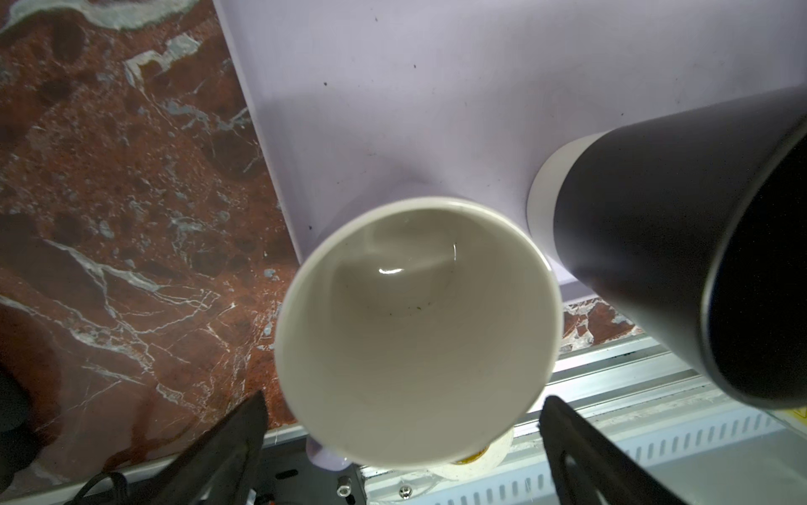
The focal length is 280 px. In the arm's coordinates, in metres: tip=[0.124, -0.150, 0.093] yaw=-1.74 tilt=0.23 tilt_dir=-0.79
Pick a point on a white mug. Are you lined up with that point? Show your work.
White mug: pixel (402, 290)
Going straight down, the gripper lands at: (383, 299)
Error right in the image ~ 0.011 m
Error up in the image ~ 0.008 m
Image right, in the arm's axes = (cos(yaw), sin(yaw)) = (cos(-1.74), sin(-1.74)) = (-0.168, -0.986)
Image up, in the arm's axes = (-sin(yaw), cos(yaw)) = (0.986, -0.168)
Move = error right * image right + error up * image up = 0.011 * (-0.168, -0.986) + 0.008 * (0.986, -0.168) = (0.006, -0.012) m
Goal = tip + move = (0.124, -0.150) + (0.006, -0.012) = (0.130, -0.162) m
Length of the move = sqrt(0.006**2 + (-0.012)**2) = 0.013 m
Lined up (within 0.02 m)? 0.013 < 0.02, so yes
